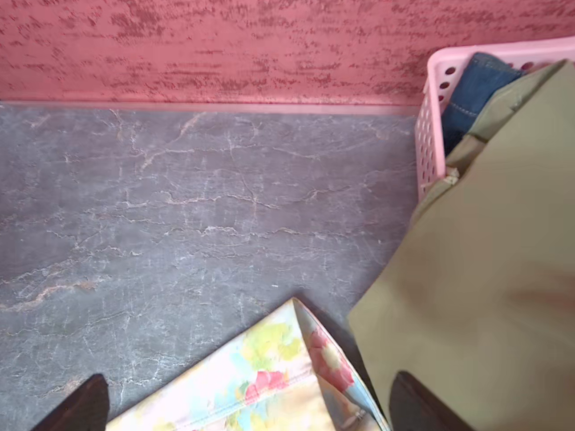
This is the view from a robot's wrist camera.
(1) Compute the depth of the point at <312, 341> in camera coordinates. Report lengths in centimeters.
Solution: approx. 28 centimeters
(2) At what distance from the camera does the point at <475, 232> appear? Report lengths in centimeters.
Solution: approx. 23 centimeters
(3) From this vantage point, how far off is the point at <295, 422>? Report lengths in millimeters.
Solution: approx. 227 millimeters
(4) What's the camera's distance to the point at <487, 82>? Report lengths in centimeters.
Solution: approx. 28 centimeters
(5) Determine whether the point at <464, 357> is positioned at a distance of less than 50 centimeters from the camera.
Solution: yes
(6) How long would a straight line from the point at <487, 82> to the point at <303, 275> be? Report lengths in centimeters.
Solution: approx. 22 centimeters
